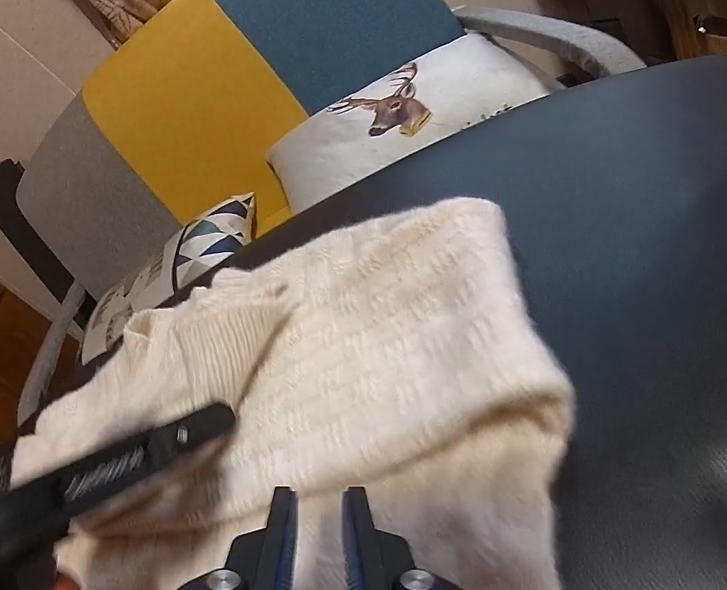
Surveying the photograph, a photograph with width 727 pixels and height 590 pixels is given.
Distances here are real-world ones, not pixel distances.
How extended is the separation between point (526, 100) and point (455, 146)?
322 mm

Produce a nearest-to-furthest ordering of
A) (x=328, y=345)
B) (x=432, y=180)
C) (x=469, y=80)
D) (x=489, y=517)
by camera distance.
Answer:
(x=489, y=517) → (x=328, y=345) → (x=432, y=180) → (x=469, y=80)

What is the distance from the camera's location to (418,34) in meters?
0.72

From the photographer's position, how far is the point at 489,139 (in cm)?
32.5

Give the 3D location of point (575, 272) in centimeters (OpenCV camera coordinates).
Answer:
(10.9, -1.6, 19.9)

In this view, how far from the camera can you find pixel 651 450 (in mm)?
124

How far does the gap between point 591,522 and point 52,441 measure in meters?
0.44

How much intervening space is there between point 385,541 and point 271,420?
131 millimetres

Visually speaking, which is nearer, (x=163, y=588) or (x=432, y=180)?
(x=163, y=588)

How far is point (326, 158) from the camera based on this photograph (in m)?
0.67

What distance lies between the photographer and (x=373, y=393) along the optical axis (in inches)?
7.27

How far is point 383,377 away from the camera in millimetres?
189

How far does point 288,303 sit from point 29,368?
146.8 cm

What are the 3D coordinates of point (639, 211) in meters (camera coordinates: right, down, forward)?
(0.158, -0.057, 0.204)

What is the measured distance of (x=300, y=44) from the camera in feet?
2.39

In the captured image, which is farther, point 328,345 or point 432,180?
point 432,180

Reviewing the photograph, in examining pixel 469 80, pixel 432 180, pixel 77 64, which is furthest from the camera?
pixel 77 64

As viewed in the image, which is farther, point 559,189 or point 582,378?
point 559,189

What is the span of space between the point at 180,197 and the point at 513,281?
0.87 m

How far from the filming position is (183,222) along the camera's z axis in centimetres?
90.5

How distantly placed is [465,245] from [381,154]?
462mm

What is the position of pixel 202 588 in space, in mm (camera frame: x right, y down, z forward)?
(-30, 55, 62)

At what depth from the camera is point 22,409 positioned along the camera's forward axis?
66.5 cm
